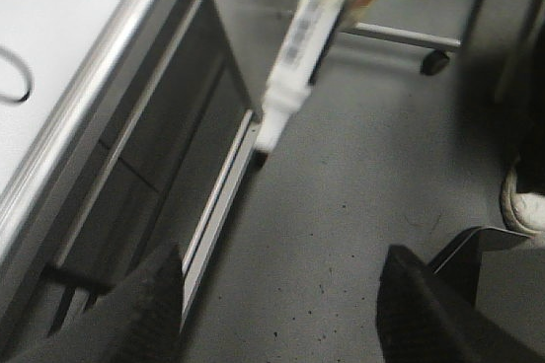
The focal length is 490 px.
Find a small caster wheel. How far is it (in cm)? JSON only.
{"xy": [435, 60], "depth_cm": 114.9}
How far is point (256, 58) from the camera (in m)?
0.678
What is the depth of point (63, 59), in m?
0.316
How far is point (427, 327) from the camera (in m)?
0.084
